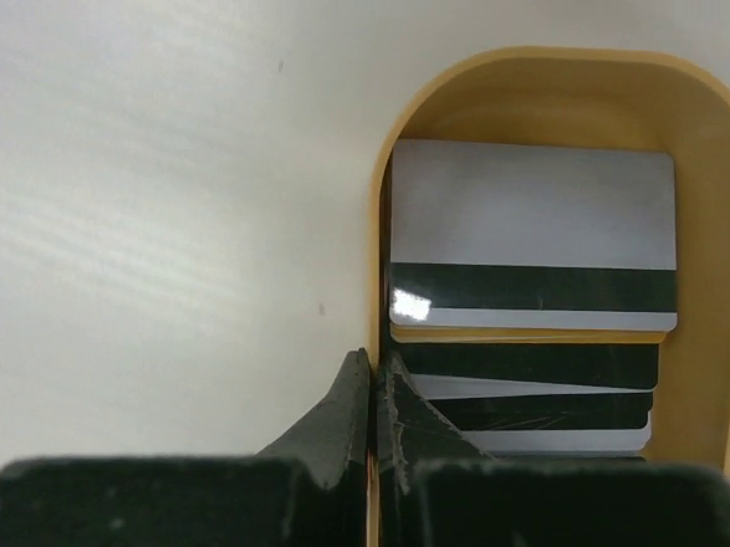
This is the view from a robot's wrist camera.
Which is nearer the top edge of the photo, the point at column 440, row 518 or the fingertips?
The fingertips are nearer the top of the photo than the point at column 440, row 518.
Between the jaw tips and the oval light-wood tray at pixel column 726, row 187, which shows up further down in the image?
The jaw tips are further down in the image.
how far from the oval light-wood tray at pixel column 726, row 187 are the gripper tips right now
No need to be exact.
The oval light-wood tray at pixel column 726, row 187 is 0.11 m away.
